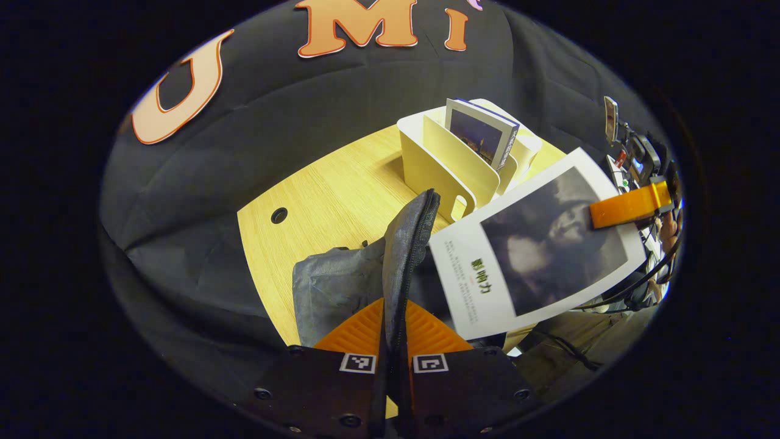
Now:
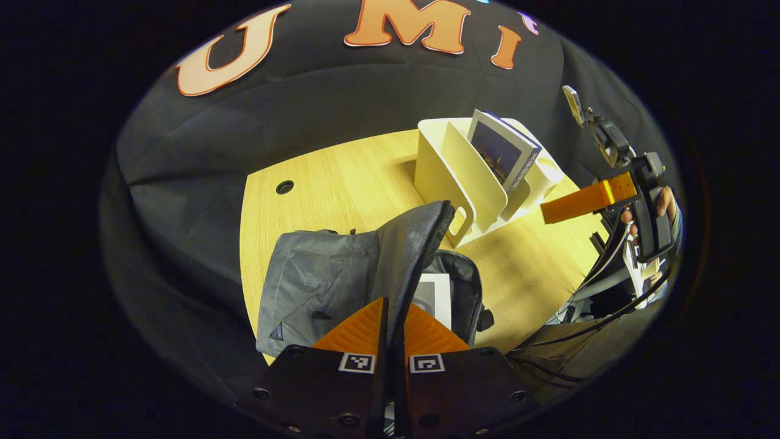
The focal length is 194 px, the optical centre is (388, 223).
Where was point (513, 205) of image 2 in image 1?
[505, 180]
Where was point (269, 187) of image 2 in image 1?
[263, 219]
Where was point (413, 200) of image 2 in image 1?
[408, 197]
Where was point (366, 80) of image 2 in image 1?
[328, 90]
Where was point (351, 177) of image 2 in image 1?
[342, 189]
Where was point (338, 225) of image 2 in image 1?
[345, 240]
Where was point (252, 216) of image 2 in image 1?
[256, 251]
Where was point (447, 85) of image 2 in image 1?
[407, 77]
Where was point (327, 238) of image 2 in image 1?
[342, 257]
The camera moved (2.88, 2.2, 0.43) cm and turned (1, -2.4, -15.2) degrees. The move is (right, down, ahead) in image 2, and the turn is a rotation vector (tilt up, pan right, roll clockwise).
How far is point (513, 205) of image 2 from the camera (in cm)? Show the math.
Same point in image 1: (505, 180)
Lens distortion: too large to triangulate
Depth by eye ≈ 41.0 cm
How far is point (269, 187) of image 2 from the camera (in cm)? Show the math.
Same point in image 1: (263, 219)
Lens distortion: too large to triangulate
Depth by eye ≈ 50.8 cm
